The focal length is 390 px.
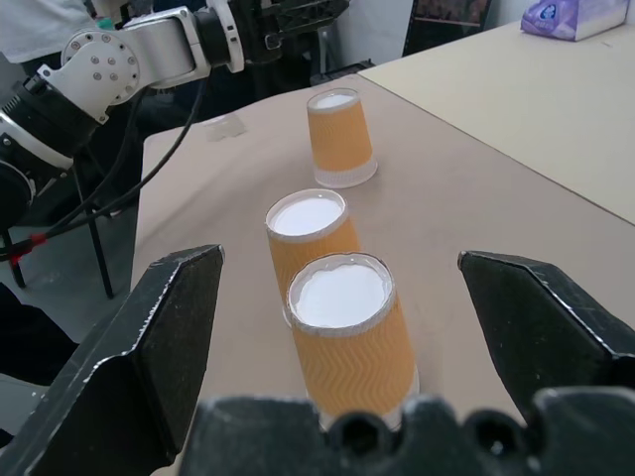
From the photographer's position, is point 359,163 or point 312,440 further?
point 359,163

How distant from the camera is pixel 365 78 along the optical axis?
28.47 inches

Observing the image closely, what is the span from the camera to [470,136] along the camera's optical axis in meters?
0.468

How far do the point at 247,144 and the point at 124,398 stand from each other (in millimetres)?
551

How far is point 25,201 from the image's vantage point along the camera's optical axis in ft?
1.080

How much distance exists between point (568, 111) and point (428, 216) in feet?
0.864

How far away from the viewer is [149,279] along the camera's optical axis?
0.239 feet

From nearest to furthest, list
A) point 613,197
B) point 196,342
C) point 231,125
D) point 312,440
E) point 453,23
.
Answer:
point 312,440
point 196,342
point 613,197
point 231,125
point 453,23

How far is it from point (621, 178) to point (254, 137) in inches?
17.82

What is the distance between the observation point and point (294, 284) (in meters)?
0.197

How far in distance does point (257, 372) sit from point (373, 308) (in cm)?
12.2

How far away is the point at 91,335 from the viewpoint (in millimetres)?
62

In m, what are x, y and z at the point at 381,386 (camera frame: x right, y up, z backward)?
(0.037, -0.075, -0.197)

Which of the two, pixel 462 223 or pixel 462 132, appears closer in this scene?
pixel 462 223

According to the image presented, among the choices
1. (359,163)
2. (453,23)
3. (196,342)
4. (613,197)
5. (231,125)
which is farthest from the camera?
(453,23)

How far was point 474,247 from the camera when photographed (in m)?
0.318

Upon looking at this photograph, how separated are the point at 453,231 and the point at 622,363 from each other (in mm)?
293

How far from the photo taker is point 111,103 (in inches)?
13.28

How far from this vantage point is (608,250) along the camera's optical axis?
0.286m

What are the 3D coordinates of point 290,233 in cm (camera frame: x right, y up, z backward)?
(-1.1, 0.2, -23.8)

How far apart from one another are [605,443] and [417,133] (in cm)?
49.4

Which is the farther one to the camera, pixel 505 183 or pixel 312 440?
pixel 505 183

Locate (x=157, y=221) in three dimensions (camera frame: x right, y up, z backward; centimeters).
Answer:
(-17.3, 1.7, -45.3)
